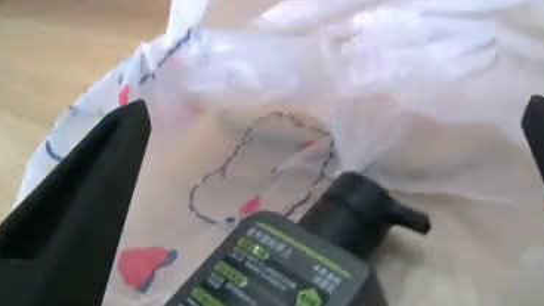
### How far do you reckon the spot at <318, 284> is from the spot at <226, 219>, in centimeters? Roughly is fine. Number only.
10

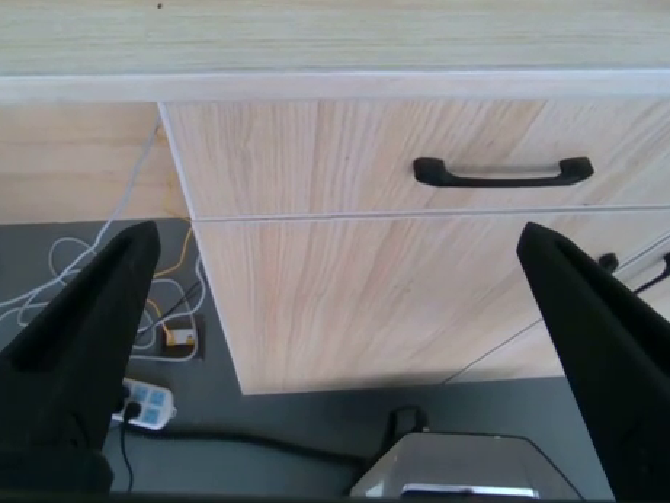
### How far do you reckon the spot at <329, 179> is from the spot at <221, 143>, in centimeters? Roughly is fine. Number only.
8

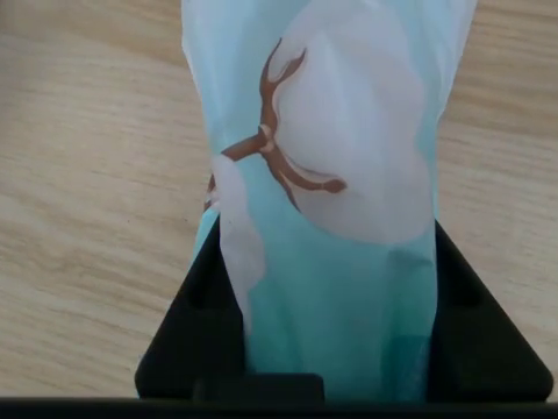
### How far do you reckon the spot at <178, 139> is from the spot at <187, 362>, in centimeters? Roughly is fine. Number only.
13

